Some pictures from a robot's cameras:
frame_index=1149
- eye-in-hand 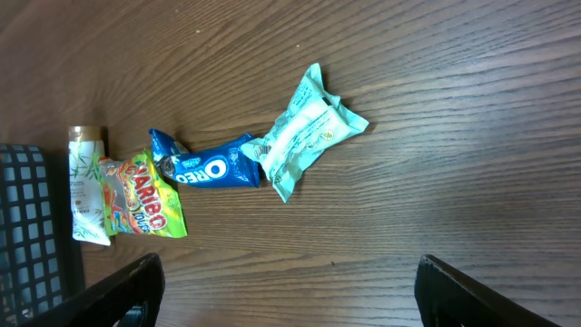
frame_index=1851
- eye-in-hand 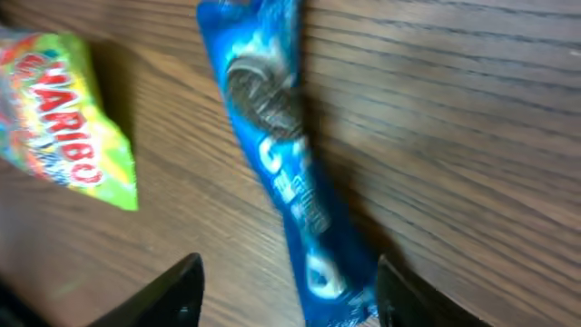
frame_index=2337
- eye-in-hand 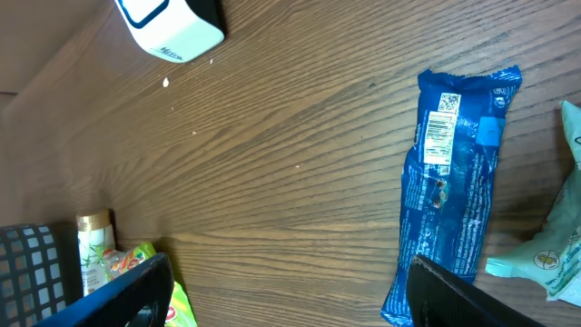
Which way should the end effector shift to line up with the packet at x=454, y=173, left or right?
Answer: right
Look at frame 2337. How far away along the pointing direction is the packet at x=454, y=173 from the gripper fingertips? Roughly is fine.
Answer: 101 millimeters
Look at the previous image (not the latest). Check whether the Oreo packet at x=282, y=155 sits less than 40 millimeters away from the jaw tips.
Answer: no
